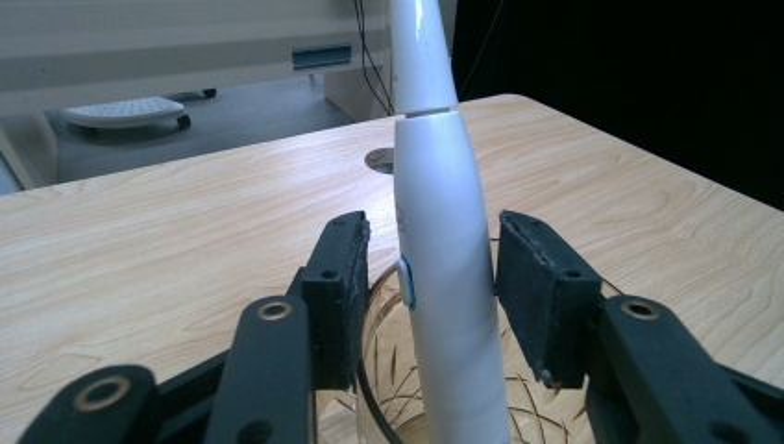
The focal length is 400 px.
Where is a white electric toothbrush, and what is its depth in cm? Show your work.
Location: (444, 265)
Opposite edges: (398, 227), (485, 217)
Apparent size = √((485 - 398)² + (227 - 217)²) = 88 px
Actual size ≈ 2.0 cm
Distance from the camera = focal length × actual size / apparent size = 400 × 2.0 / 88 = 9.1 cm
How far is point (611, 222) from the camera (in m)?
0.309
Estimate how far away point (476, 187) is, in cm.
9.2
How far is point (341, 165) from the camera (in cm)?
35.5
